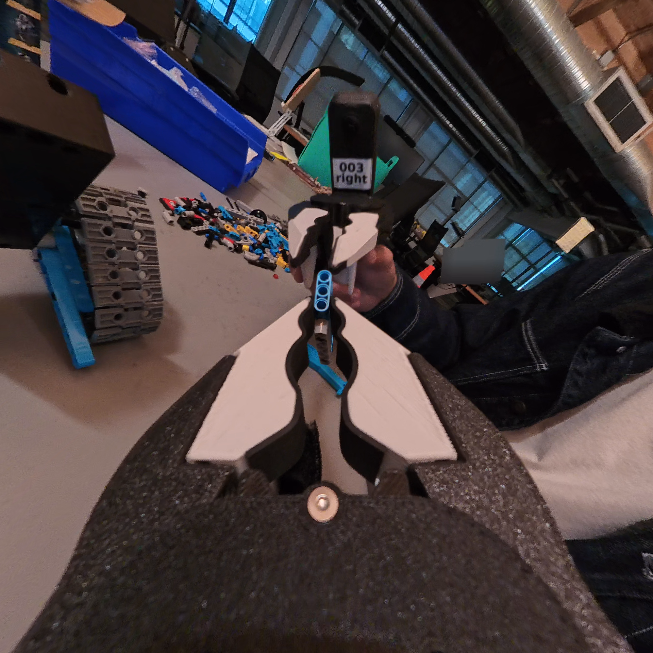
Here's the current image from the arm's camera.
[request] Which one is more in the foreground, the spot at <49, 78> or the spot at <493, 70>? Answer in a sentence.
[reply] Of the spot at <49, 78> and the spot at <493, 70>, the shallower in depth is the spot at <49, 78>.
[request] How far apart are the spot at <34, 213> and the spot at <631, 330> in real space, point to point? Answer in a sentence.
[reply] Taking depth into account, the spot at <34, 213> and the spot at <631, 330> are 50.1cm apart.
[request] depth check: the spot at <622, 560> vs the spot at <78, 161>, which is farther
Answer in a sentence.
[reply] As for the spot at <622, 560> and the spot at <78, 161>, the farther away is the spot at <622, 560>.
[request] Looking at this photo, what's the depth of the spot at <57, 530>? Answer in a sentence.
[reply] Along the camera's viewing axis, the spot at <57, 530> is 11.8cm out.
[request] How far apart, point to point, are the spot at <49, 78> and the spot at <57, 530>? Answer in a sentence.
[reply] The segment joining the spot at <49, 78> and the spot at <57, 530> has a length of 17.5cm.
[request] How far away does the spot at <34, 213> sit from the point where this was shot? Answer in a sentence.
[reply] The distance between the lens and the spot at <34, 213> is 12.6cm.
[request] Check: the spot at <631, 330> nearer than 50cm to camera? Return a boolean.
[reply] True
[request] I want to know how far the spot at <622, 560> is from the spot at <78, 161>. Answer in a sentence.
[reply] Taking depth into account, the spot at <622, 560> and the spot at <78, 161> are 41.8cm apart.
